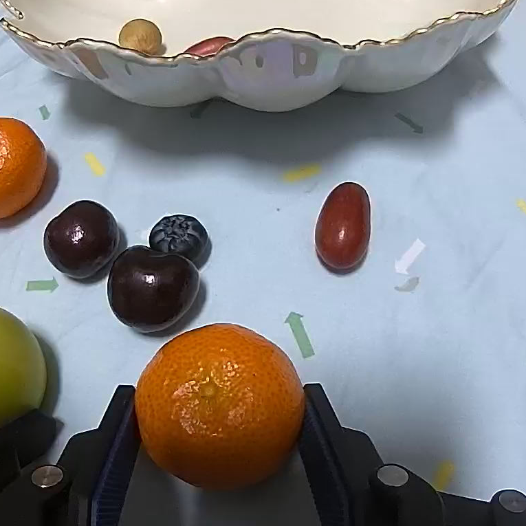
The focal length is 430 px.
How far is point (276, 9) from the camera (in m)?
0.22
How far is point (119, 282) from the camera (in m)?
0.13
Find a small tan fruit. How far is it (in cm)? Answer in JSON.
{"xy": [139, 35], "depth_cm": 19.1}
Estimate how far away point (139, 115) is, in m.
0.20
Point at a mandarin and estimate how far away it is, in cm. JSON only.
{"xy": [218, 381], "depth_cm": 9.9}
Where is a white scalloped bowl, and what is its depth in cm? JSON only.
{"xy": [280, 75], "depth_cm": 12.3}
